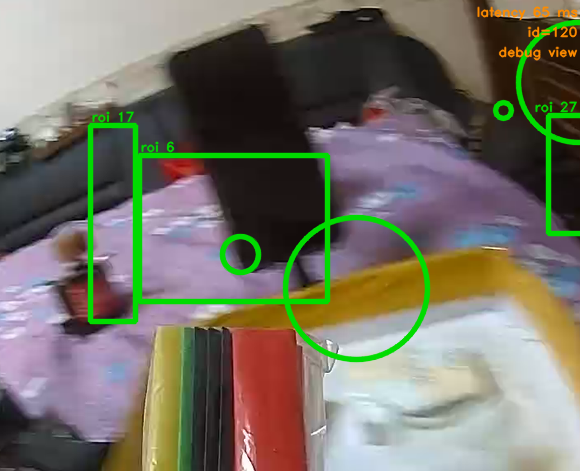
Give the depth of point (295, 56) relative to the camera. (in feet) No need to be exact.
Roughly 5 feet.

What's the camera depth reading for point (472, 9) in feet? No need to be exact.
Roughly 5 feet.

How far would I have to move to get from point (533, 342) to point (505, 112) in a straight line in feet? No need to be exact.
Roughly 4 feet.

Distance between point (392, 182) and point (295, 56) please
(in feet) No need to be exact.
Roughly 4 feet.

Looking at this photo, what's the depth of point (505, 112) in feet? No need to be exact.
Roughly 4 feet.

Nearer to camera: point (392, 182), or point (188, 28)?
Point (392, 182).

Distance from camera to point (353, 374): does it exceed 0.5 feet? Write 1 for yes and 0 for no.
1

